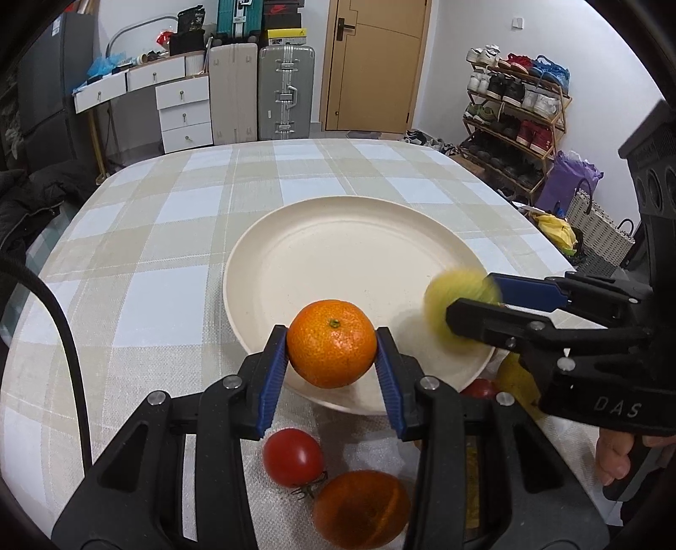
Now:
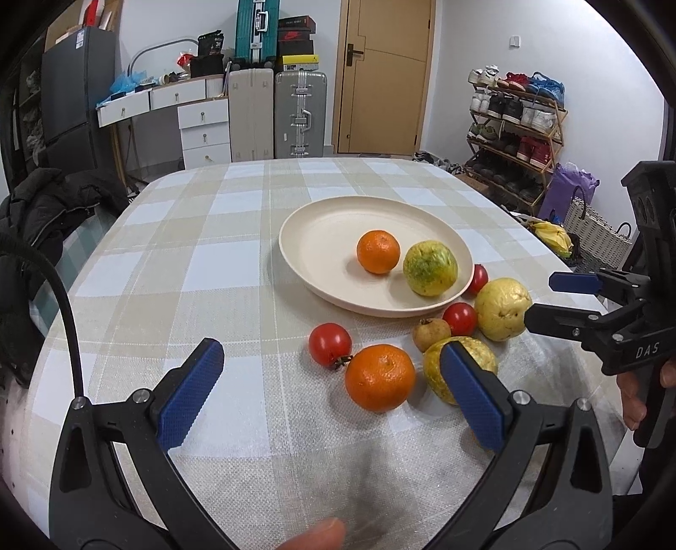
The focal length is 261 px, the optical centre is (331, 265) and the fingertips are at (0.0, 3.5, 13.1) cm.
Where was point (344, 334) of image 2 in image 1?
[310, 446]
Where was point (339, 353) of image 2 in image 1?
[304, 481]
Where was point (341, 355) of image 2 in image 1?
[307, 483]
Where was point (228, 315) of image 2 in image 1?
[162, 385]
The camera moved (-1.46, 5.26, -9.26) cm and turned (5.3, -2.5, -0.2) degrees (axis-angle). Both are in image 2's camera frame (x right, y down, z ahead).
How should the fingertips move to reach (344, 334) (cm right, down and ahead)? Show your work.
Match in image 1: (310, 446)
Lens distortion: too large to triangulate
Estimated depth ≈ 20.8 cm
Right of the camera = (x − centre x) × depth / focal length = (344 − 331) × 20.8 / 261 = 1.0 cm
Down from the camera = (y − centre y) × depth / focal length = (334 − 265) × 20.8 / 261 = 5.5 cm
Offset = (right, down, depth) − fingertips = (1.0, 5.5, 20.8) − (0.0, 3.5, 13.1) = (1.0, 2.0, 7.7) cm
Between the fingers? no
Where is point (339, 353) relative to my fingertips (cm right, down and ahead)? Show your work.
Match in image 1: (304, 481)
Lens distortion: too large to triangulate
Estimated depth ≈ 19.9 cm
Right of the camera ≈ 0.6 cm
Down from the camera ≈ 7.0 cm
Offset = (right, down, depth) − fingertips = (0.6, 7.0, 19.9) − (0.0, 3.5, 13.1) = (0.6, 3.5, 6.8) cm
Between the fingers? no
